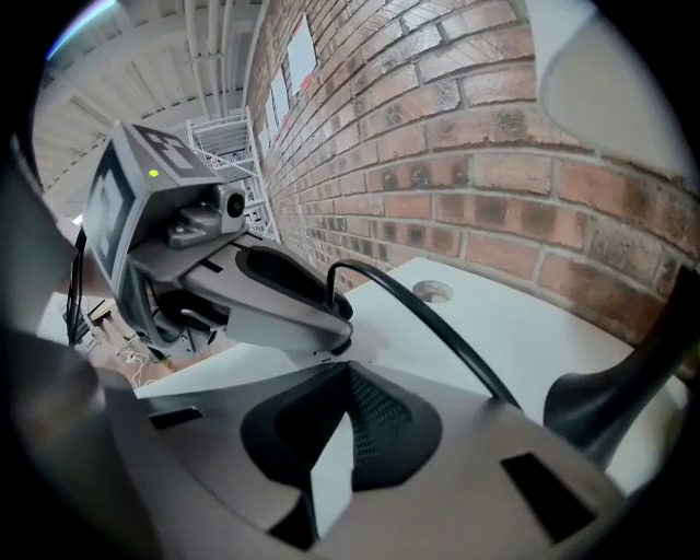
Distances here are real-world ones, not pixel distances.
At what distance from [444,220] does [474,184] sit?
0.078 meters

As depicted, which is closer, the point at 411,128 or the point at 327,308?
the point at 327,308

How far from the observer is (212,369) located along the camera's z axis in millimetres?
151

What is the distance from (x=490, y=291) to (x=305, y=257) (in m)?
1.039

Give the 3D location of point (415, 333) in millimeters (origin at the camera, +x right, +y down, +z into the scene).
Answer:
(71, 60, 167)

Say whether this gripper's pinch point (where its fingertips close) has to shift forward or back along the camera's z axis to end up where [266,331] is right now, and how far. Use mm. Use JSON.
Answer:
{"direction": "back", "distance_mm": 28}

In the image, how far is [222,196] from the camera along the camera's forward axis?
0.081m

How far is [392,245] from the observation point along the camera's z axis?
38.9 centimetres

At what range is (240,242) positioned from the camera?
0.105 m

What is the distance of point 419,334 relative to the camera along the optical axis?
0.164 meters

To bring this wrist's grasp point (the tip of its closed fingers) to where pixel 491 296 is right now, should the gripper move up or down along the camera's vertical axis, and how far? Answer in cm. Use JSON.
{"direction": "up", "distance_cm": 2.6}

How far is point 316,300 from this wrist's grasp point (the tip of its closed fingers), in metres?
0.049

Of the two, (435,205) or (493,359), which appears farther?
(435,205)

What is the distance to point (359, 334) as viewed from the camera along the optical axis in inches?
7.02

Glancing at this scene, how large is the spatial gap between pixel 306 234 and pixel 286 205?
368 millimetres

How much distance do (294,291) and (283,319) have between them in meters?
0.063

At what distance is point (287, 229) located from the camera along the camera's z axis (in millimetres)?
1267

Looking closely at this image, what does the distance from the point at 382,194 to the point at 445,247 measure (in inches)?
7.27

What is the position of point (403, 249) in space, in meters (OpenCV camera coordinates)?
(0.123, -0.063, 0.366)

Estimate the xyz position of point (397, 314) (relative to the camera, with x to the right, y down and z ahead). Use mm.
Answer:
(59, 46, 197)

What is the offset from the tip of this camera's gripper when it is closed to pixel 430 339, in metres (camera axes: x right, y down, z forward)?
(0.091, 0.011, 0.048)

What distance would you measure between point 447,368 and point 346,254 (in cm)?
51.2

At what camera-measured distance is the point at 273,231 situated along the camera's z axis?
1.599m

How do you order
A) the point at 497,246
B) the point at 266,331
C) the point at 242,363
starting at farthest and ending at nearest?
the point at 497,246, the point at 242,363, the point at 266,331

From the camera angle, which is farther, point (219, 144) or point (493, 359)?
point (219, 144)

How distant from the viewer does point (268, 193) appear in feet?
4.722

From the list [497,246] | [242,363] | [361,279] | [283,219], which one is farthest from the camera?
[283,219]
